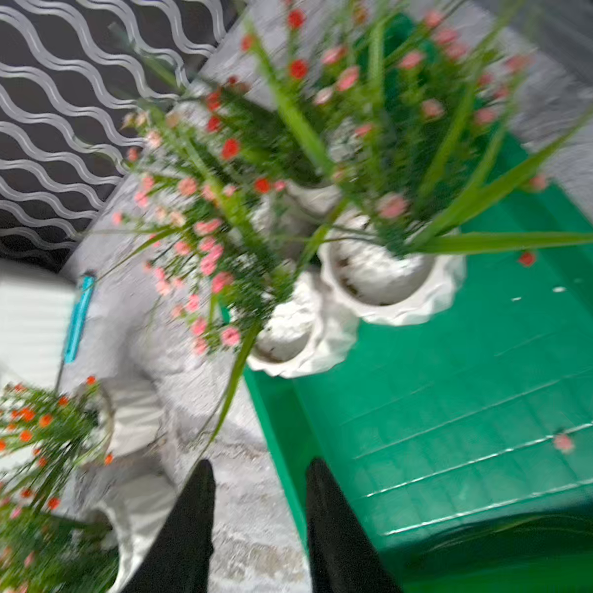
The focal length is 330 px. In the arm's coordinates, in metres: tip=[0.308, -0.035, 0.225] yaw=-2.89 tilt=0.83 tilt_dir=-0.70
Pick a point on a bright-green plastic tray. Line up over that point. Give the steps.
Bright-green plastic tray: pixel (558, 349)
Where the gripper would land: (406, 401)
Offset right in the image ≈ 0.099 m
Offset up in the image ≈ 0.039 m
Image right, in the arm's axes = (cos(yaw), sin(yaw)) = (cos(-2.89), sin(-2.89)) = (-0.969, -0.249)
Image up, in the arm's axes = (-sin(yaw), cos(yaw)) = (0.249, -0.969)
Move = offset right * image right + offset up * image up = 0.099 * (-0.969, -0.249) + 0.039 * (0.249, -0.969) = (-0.086, -0.062) m
Goal = tip + move = (0.308, -0.035) + (-0.086, -0.062) = (0.222, -0.097) m
Distance to move = sqrt((-0.086)^2 + (-0.062)^2) = 0.106 m
Lined up before the move (within 0.02 m)? 0.106 >= 0.02, so no
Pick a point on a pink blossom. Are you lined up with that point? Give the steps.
Pink blossom: pixel (393, 206)
Where the gripper would land: (406, 401)
Offset right in the image ≈ 0.025 m (as if seen from straight overhead; perspective puts the point's pixel left of the landing spot)
Offset up in the image ≈ 0.101 m
Image right, in the arm's axes = (cos(yaw), sin(yaw)) = (cos(-2.89), sin(-2.89)) = (-0.969, -0.249)
Image up, in the arm's axes = (-sin(yaw), cos(yaw)) = (0.249, -0.969)
Move = offset right * image right + offset up * image up = 0.025 * (-0.969, -0.249) + 0.101 * (0.249, -0.969) = (0.001, -0.104) m
Goal = tip + move = (0.308, -0.035) + (0.001, -0.104) = (0.309, -0.139) m
Distance to move = sqrt(0.001^2 + (-0.104)^2) = 0.104 m
Lined up (within 0.02 m)? 0.104 >= 0.02, so no
